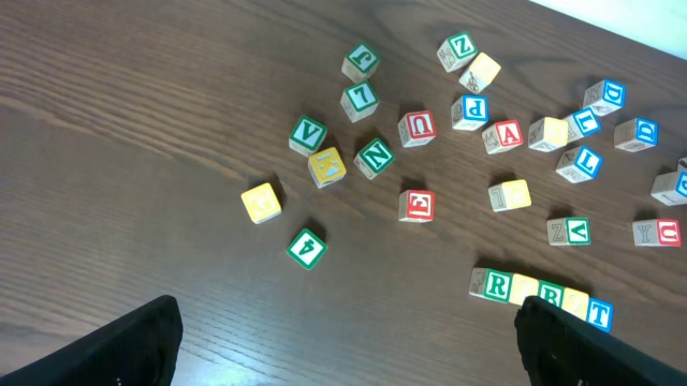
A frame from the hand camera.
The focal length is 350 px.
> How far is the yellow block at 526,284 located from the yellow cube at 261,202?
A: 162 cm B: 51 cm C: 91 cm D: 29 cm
D
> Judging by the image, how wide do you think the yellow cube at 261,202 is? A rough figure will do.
3 cm.
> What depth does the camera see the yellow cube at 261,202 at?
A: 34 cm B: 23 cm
A
